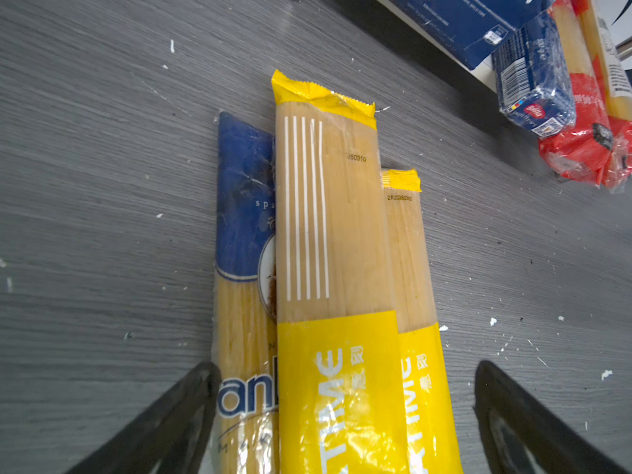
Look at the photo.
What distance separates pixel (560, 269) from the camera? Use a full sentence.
Pixel (560, 269) is at a depth of 335mm.
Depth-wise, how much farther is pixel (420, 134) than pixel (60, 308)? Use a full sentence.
Seen from the camera, pixel (420, 134) lies further off than pixel (60, 308) by about 127mm.
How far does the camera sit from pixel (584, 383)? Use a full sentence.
The range from the camera to pixel (584, 383) is 305mm.
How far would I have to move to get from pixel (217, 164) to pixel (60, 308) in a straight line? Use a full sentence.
Measured point to point, pixel (217, 164) and pixel (60, 308) are 112mm apart.
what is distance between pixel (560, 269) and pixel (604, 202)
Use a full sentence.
The real-world distance between pixel (560, 269) and pixel (604, 202) is approximately 244mm.
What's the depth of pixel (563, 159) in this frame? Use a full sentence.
In camera coordinates, pixel (563, 159) has a depth of 233mm.
